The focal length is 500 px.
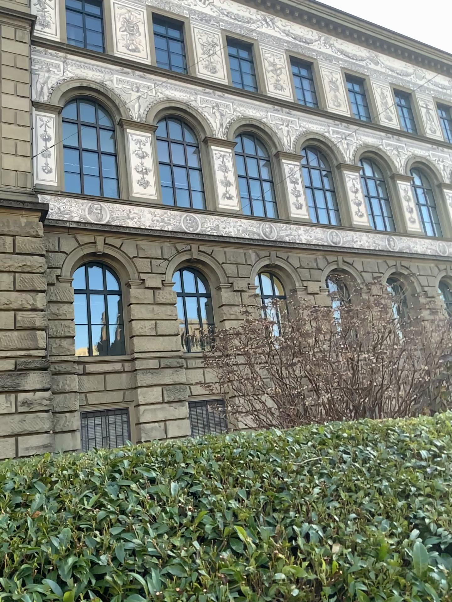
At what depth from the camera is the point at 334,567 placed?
1.37 meters

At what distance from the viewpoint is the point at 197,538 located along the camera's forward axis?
1.43 m

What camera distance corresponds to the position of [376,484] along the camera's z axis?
6.02 feet

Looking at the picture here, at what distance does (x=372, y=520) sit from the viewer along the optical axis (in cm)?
161

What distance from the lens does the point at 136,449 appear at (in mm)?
2080

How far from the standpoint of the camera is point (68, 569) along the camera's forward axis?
126 centimetres

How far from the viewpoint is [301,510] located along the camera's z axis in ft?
5.40

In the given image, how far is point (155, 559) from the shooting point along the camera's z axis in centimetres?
131

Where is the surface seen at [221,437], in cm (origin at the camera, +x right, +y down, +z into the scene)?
(-2, 65, 227)

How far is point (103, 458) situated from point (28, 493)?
0.37 metres

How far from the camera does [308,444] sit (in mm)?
2182

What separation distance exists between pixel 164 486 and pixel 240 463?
14.1 inches

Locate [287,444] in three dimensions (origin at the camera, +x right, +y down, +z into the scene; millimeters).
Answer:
(271, 652, 2174)

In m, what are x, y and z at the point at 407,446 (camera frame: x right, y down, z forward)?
(0.80, 0.67, 2.19)
